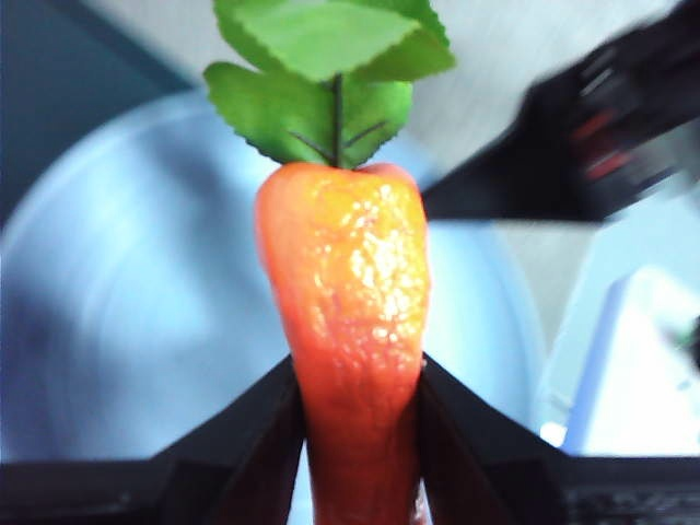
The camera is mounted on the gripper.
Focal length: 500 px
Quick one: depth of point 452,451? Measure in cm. approximately 9.3 centimeters
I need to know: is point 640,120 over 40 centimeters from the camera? no
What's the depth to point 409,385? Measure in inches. approximately 4.3 inches
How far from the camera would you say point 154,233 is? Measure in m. approximately 0.235 meters
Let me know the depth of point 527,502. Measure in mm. approximately 76 millimeters
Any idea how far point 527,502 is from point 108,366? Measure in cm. approximately 18.9 centimeters
